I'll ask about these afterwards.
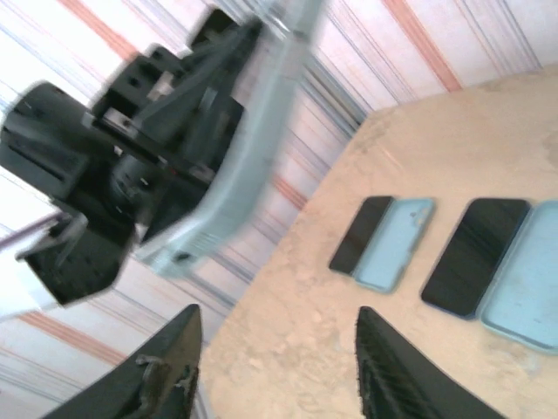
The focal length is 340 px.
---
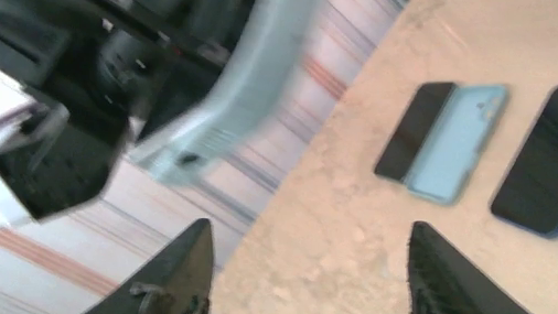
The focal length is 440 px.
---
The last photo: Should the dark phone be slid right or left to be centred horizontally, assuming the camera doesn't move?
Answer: left
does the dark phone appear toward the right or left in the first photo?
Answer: right
